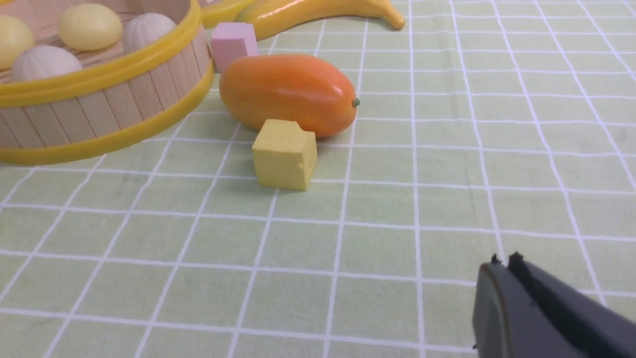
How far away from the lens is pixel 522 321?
0.087m

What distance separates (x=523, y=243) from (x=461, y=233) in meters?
0.035

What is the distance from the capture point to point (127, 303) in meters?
0.258

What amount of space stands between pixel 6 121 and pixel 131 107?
3.39 inches

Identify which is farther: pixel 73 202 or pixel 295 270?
pixel 73 202

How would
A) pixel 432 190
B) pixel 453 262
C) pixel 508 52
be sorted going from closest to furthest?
pixel 453 262, pixel 432 190, pixel 508 52

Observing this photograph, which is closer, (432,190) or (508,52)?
(432,190)

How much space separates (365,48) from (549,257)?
10.61 inches

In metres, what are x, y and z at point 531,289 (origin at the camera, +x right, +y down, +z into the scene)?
(0.043, 0.022, 0.095)

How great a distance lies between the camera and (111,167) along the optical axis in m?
0.343

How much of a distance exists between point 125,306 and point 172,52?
198 mm

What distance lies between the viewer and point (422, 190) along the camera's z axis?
11.78 inches

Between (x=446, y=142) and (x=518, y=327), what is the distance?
257 mm

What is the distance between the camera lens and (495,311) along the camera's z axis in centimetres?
9.0

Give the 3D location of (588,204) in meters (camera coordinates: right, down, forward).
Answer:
(0.161, 0.011, 0.279)

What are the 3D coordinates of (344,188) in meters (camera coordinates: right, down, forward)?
(0.012, 0.001, 0.306)

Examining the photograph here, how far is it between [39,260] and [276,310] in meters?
0.161

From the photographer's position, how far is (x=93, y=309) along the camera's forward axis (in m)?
0.258

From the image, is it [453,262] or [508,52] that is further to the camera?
[508,52]

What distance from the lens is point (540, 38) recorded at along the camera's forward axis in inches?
16.55

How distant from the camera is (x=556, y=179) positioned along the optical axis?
296mm

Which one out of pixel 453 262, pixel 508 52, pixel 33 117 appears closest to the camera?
pixel 453 262

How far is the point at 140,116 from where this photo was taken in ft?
1.173
